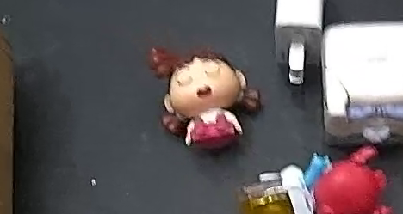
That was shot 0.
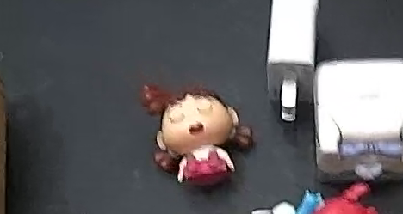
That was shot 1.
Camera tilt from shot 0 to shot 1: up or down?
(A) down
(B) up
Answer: (B) up
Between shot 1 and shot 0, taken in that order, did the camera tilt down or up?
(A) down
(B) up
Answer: (A) down
